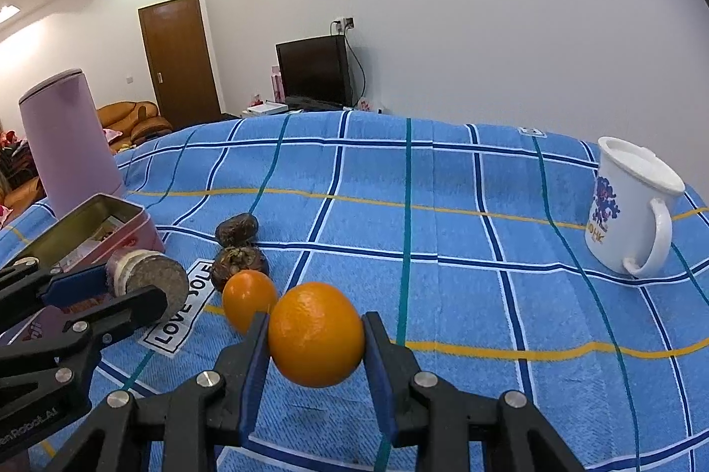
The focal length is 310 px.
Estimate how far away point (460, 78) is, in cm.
110.9
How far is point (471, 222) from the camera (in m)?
0.250
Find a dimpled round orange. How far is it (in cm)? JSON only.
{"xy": [316, 342], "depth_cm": 9.7}
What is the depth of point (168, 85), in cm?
350.7
